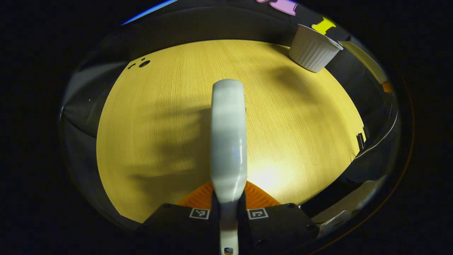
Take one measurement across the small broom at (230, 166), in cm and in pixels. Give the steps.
Actual size ≈ 3.6 cm
Endpoints: (210, 166), (247, 166)
Size in pixels = 247 − 210 = 37 px
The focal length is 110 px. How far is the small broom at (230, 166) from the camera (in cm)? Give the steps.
Depth = focal length × actual size ÷ size in pixels = 110 × 3.6 ÷ 37 = 10.7 cm
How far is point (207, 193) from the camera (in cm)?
10.6
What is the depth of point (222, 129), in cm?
11.0
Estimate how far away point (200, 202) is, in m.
0.087
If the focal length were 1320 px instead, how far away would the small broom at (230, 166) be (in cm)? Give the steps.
Depth = focal length × actual size ÷ size in pixels = 1320 × 3.6 ÷ 37 = 128.4 cm
